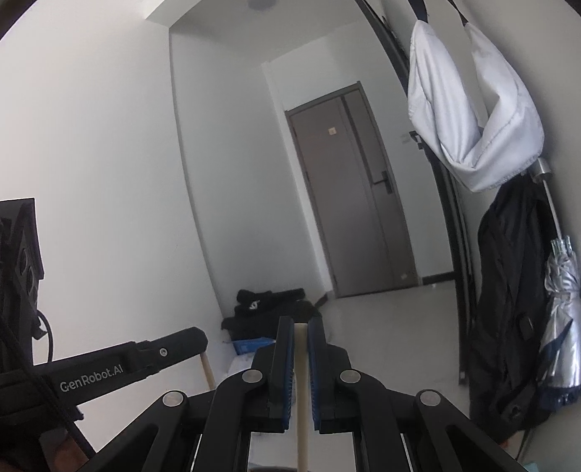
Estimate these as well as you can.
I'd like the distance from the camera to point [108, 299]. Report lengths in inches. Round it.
32
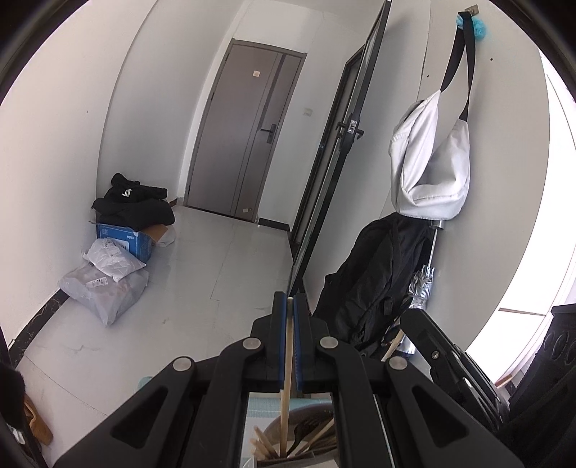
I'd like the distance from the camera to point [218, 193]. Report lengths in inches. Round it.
91
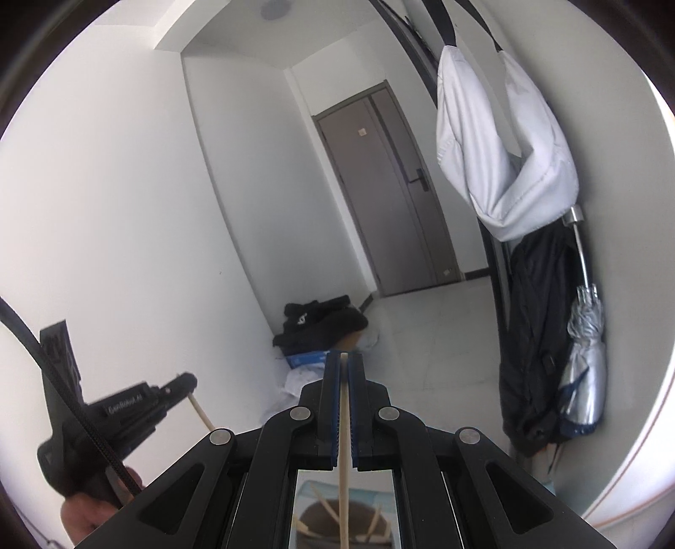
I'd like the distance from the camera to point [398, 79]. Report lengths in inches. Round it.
68
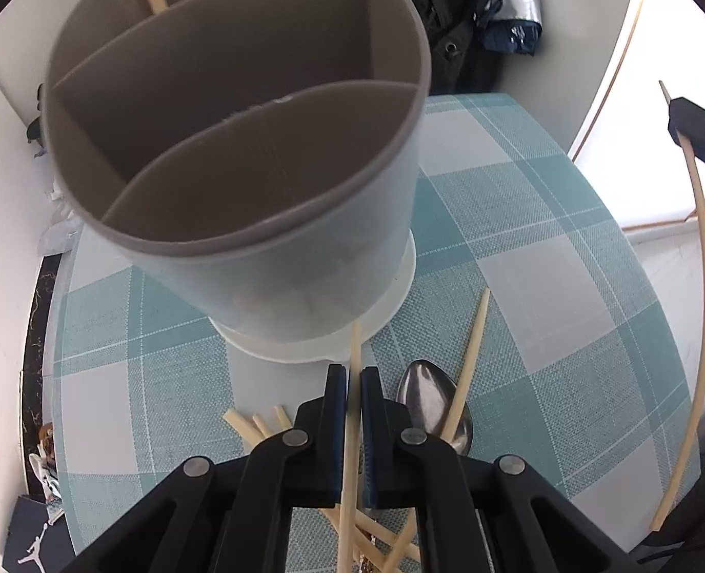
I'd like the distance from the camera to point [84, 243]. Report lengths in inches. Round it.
9
